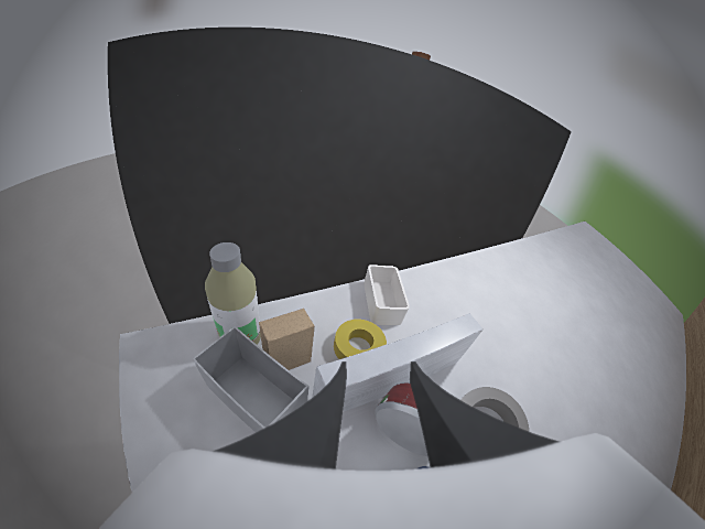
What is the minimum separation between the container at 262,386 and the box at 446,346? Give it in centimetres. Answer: 1.0 centimeters
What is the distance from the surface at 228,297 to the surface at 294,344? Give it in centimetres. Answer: 8.3 centimeters
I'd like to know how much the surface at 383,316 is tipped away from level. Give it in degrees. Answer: 90°
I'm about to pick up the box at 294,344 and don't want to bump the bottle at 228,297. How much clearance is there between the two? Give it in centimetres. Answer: 2.0 centimeters
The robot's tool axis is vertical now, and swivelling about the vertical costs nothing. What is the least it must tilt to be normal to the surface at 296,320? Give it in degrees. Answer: 0°
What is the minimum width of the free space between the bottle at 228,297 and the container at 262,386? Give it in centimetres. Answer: 0.5 centimeters
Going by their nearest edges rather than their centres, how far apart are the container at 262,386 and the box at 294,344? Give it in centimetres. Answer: 0.5 centimeters
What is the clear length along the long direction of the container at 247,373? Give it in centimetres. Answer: 9.7 centimeters
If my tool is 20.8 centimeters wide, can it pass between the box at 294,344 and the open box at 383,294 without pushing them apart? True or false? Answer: False
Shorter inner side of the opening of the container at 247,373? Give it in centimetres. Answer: 5.4 centimeters
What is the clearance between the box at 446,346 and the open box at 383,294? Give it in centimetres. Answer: 6.0 centimeters
